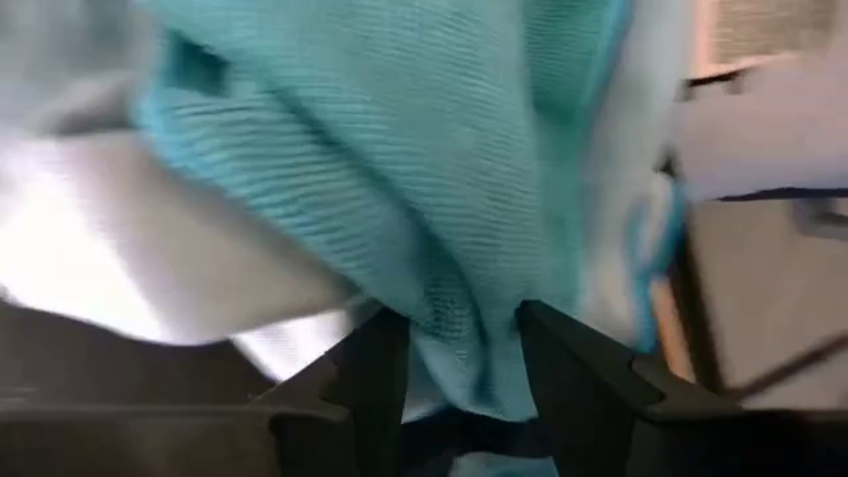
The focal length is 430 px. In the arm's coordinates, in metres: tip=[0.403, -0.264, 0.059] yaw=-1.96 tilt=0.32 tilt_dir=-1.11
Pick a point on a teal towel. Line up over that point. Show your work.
Teal towel: pixel (456, 330)
Spot straight below the gripper: (467, 317)
Offset right in the picture ≈ -0.004 m
Offset up in the picture ≈ -0.003 m
Picture right, in the arm's axes = (cos(yaw), sin(yaw)) = (cos(-1.96), sin(-1.96)) = (-0.379, -0.925)
Picture up, in the arm's axes = (-sin(yaw), cos(yaw)) = (0.925, -0.379)
Move = offset right × picture right + offset up × picture up = -0.004 × (-0.379, -0.925) + (-0.003) × (0.925, -0.379) = (-0.001, 0.005) m
New position = tip + move = (0.403, -0.264) + (-0.001, 0.005) = (0.402, -0.259) m
Length of the move = √((-0.001)² + 0.005²) = 0.005 m
Already lined up (within 0.02 m)? 0.005 < 0.02, so yes
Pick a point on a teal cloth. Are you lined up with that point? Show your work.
Teal cloth: pixel (396, 172)
Spot straight below the gripper: (467, 317)
Offset right in the picture ≈ -0.020 m
Offset up in the picture ≈ 0.035 m
Picture right, in the arm's axes = (cos(yaw), sin(yaw)) = (cos(-1.96), sin(-1.96)) = (-0.379, -0.925)
Picture up, in the arm's axes = (-sin(yaw), cos(yaw)) = (0.925, -0.379)
Move = offset right × picture right + offset up × picture up = -0.020 × (-0.379, -0.925) + 0.035 × (0.925, -0.379) = (0.040, 0.005) m
New position = tip + move = (0.403, -0.264) + (0.040, 0.005) = (0.443, -0.259) m
Length of the move = √(0.040² + 0.005²) = 0.040 m
Lined up (within 0.02 m)? 0.040 ≥ 0.02, so no
